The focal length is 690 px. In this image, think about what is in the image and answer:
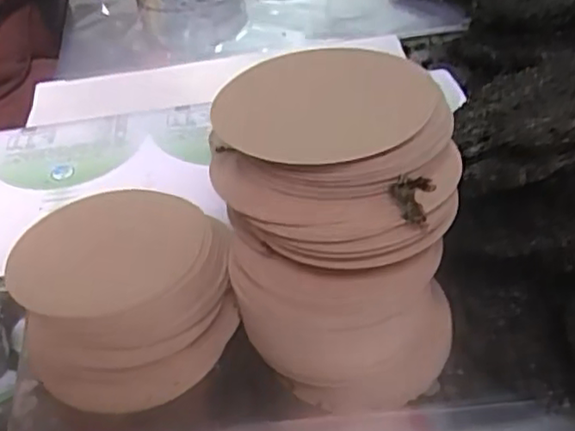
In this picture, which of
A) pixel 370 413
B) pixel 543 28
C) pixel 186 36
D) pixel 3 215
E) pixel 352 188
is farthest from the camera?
pixel 186 36

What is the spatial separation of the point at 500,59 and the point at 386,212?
0.422 metres

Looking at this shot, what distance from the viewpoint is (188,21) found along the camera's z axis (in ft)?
3.446

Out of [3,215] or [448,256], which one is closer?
[448,256]

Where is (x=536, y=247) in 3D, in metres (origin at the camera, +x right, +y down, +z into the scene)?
(0.170, 0.022, 0.465)

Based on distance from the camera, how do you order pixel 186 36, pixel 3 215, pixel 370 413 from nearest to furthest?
pixel 370 413, pixel 3 215, pixel 186 36

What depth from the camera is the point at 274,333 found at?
46.2 cm

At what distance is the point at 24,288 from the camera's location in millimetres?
467

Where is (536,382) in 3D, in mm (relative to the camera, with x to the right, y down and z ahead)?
(174, 117, 477)

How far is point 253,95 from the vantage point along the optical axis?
48.6cm

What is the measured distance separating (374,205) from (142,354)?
18.8cm

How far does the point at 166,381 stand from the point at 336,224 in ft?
0.552

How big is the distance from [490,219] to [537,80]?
162 millimetres

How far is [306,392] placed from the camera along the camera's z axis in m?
0.495

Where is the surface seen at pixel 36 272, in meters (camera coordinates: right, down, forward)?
(-0.176, 0.040, 0.486)

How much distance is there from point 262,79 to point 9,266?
225mm

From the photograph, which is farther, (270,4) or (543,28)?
(270,4)

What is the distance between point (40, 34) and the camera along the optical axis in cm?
97.3

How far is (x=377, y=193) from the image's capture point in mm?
403

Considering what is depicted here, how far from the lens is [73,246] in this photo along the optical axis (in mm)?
506

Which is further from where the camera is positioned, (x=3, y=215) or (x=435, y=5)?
(x=435, y=5)

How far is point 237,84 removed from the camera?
47.9 cm

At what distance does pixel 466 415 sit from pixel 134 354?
232mm
